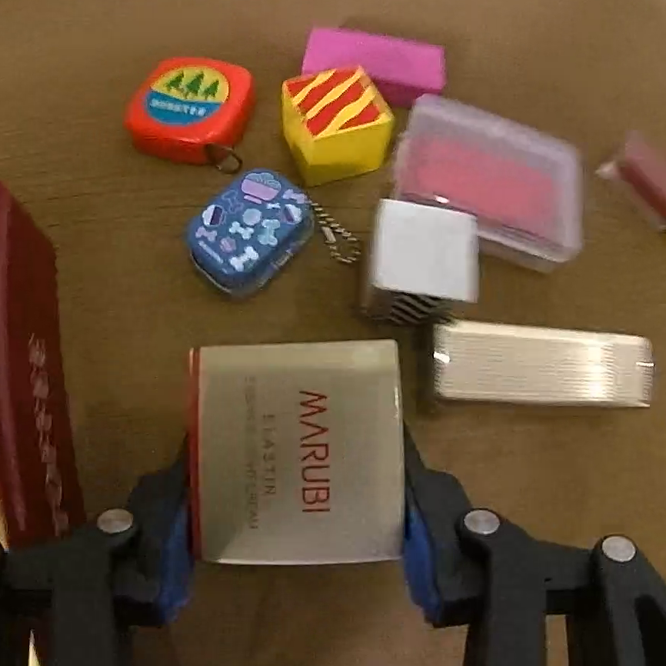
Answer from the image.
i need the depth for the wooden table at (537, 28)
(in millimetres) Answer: Roughly 227 millimetres.
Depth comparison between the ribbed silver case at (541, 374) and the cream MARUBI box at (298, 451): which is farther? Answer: Farther: the ribbed silver case
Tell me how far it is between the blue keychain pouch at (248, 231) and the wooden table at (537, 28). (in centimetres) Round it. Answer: Just about 23 centimetres.
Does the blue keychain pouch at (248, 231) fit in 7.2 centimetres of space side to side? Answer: yes
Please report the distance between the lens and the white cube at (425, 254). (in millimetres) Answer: Depth: 142 millimetres.
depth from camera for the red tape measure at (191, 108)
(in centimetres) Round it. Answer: Looks like 18 centimetres.
